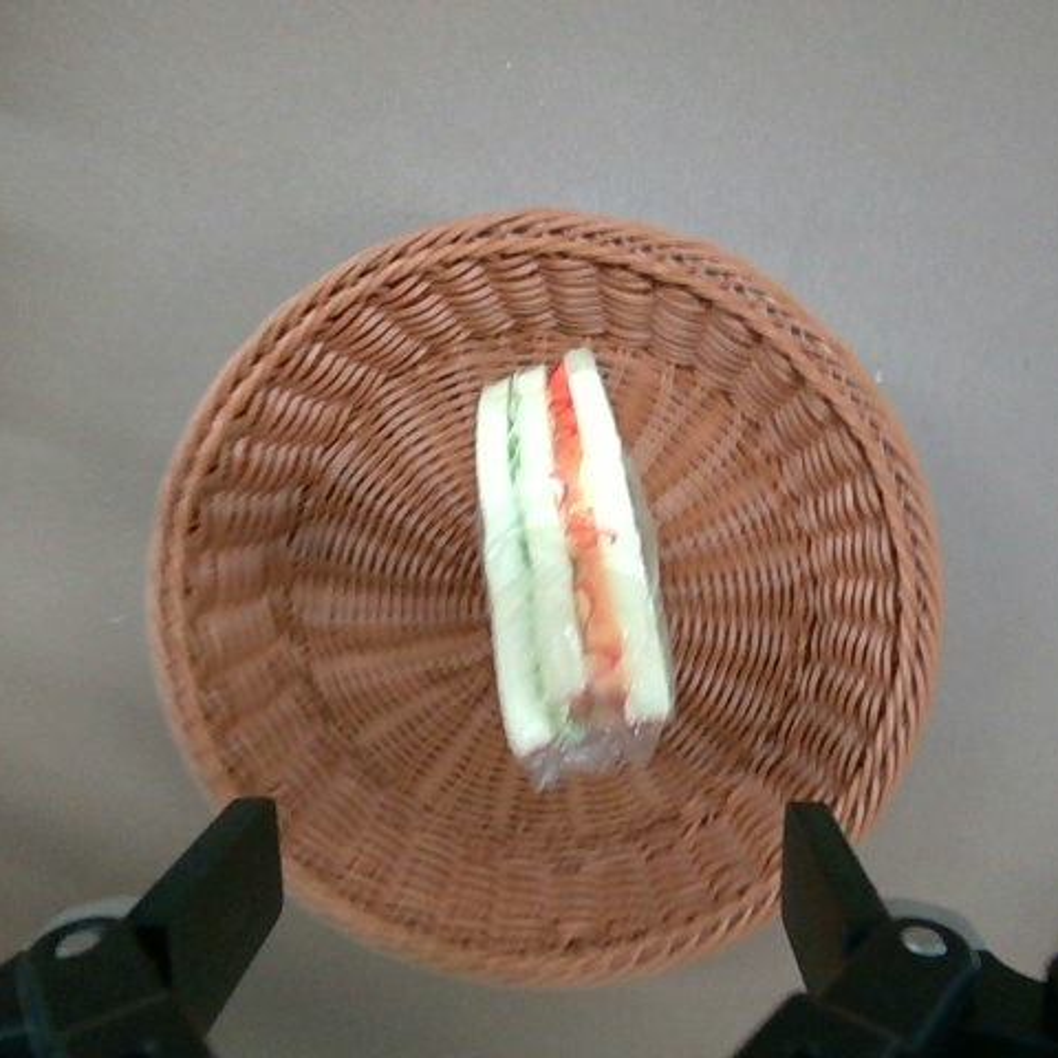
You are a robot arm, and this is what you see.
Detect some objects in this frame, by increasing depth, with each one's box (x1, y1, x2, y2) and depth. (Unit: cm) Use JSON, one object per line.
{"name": "wrapped sandwich", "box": [476, 348, 672, 789], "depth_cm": 25.0}
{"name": "brown wicker basket", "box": [152, 209, 939, 985], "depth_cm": 35.9}

